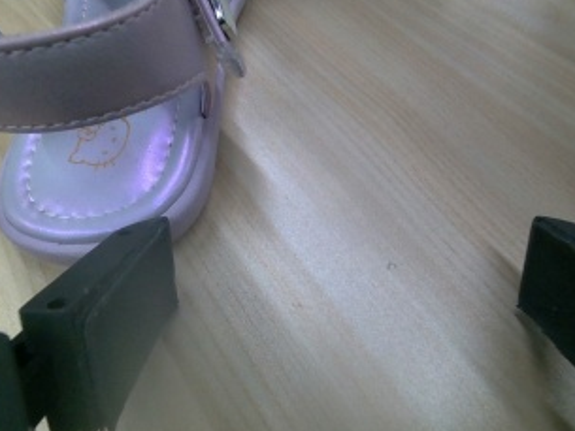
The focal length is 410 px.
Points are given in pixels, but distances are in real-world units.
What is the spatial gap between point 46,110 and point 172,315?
53 millimetres

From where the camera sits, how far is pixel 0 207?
10.4cm

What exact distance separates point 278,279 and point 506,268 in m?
0.058

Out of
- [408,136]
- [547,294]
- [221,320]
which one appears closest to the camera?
[547,294]

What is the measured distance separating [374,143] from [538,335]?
0.066 metres

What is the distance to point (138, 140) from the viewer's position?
10.7 cm

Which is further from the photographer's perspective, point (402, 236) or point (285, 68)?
point (285, 68)

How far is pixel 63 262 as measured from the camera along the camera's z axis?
10.0 cm

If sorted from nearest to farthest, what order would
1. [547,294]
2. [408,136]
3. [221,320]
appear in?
[547,294], [221,320], [408,136]

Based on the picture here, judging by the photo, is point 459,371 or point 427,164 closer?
point 459,371

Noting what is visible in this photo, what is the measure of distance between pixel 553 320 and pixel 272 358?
0.060 m

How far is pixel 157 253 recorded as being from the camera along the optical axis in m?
0.082

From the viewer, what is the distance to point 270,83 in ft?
0.443

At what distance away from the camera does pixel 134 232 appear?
81mm

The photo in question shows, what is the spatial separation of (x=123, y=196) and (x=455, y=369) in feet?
0.288

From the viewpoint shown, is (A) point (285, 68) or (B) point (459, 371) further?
(A) point (285, 68)

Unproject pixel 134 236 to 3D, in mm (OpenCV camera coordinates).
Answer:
(-29, 4, 80)

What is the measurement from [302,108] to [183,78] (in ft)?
0.185

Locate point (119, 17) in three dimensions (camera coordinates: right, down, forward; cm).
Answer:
(-2.7, -3.1, 6.6)

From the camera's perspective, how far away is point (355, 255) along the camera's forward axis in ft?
0.347

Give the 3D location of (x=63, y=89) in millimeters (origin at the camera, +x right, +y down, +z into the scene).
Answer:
(-36, -20, 68)

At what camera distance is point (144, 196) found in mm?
101

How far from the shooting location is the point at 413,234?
107mm
